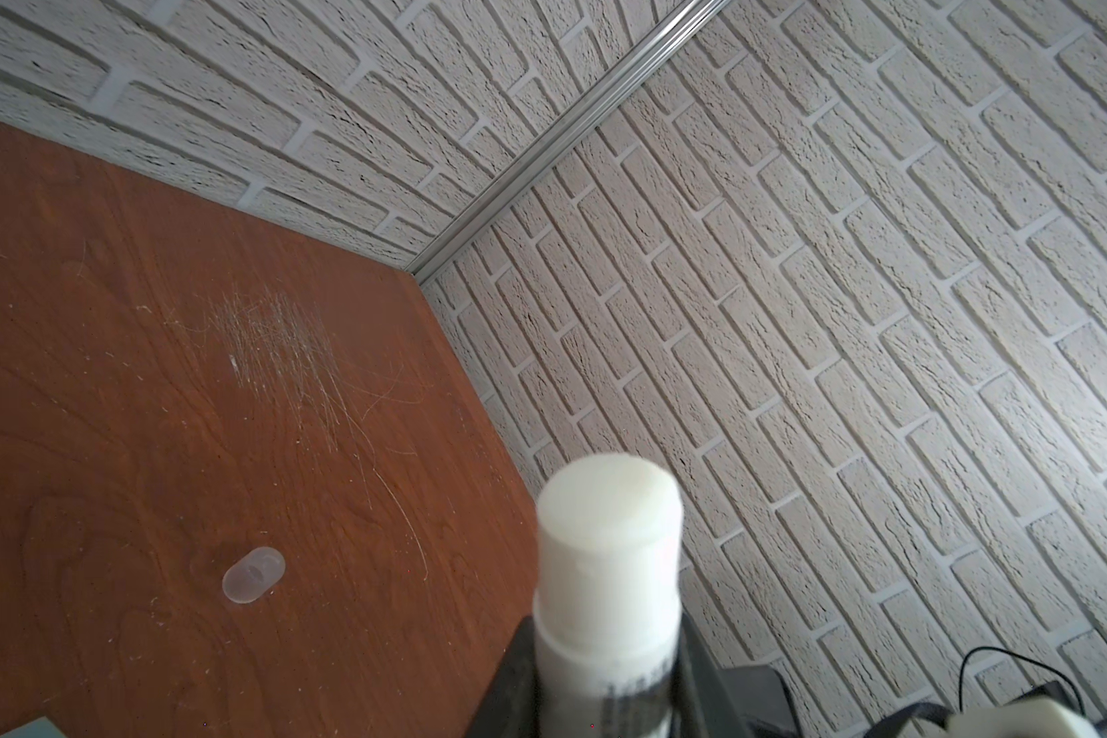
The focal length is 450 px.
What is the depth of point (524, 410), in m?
0.745
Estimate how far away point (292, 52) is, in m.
0.445
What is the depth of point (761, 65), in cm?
64.4
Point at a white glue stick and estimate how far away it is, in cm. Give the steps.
Location: (611, 513)
Edge pixels: (533, 606), (680, 610)
Size in pixels = sqrt((680 - 533)^2 + (610 - 606)^2) = 147 px
Real size: about 2.4 cm
Distance from the camera = focal length * real size / size in pixels = 450 * 2.4 / 147 = 7.3 cm
